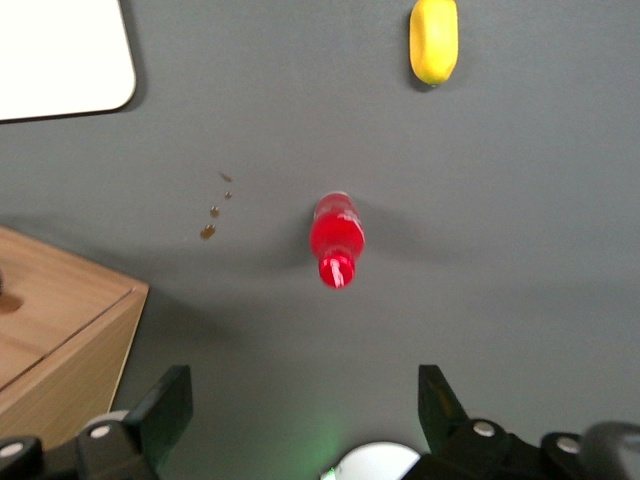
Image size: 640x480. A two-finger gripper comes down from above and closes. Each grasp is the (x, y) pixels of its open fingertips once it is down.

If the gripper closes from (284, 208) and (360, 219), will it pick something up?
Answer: No

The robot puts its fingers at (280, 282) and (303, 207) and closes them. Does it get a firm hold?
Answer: No

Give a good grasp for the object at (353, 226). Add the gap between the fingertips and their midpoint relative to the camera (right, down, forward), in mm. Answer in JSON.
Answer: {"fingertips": [[299, 248], [374, 254]], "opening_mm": 61, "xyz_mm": [10, 9, 316]}

